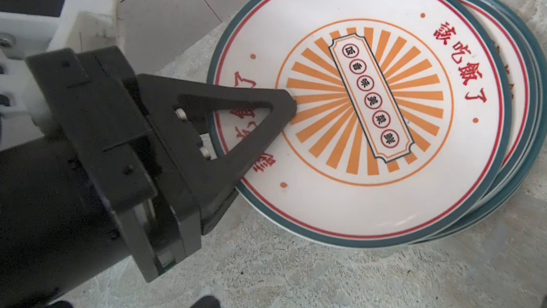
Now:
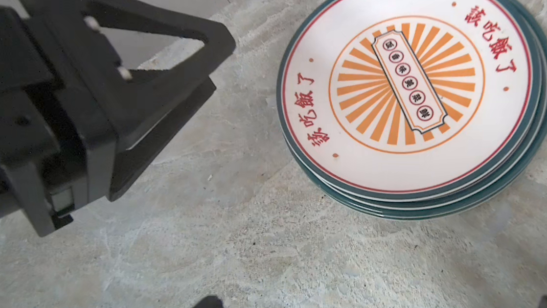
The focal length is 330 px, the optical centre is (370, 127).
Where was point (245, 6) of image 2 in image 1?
hidden
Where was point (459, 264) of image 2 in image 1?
[455, 290]
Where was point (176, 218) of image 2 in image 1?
hidden
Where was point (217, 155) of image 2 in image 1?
hidden
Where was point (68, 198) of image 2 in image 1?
moved
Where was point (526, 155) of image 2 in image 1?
[520, 171]
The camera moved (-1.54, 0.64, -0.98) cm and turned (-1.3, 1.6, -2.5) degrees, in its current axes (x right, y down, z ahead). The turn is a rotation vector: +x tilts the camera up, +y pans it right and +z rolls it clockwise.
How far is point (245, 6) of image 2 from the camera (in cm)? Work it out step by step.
Same point in image 1: hidden, so can't triangulate
Depth by eye ≈ 35.9 cm
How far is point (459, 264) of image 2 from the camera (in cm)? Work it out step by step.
Same point in image 1: (455, 290)
Lens distortion: small, but non-square pixels can throw off triangulation
Depth by eye ≈ 20.8 cm
